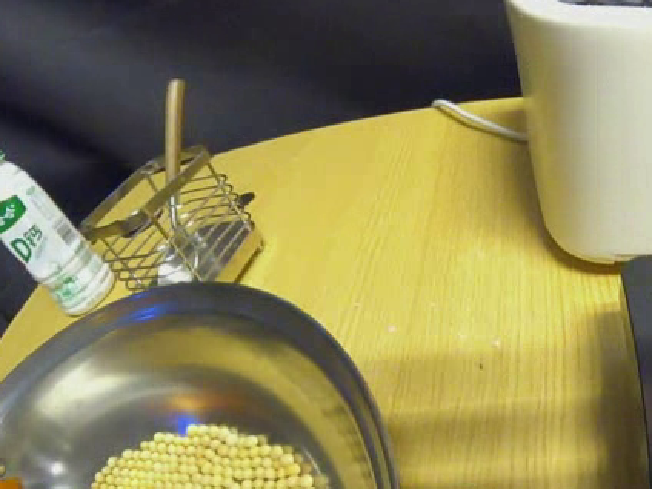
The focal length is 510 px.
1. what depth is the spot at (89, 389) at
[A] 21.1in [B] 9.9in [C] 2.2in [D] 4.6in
B
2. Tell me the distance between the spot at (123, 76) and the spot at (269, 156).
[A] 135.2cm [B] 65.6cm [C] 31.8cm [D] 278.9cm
C
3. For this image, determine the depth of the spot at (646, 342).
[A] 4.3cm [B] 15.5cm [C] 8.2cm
B
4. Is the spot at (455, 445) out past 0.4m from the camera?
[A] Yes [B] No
B
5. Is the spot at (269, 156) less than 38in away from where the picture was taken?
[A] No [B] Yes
B
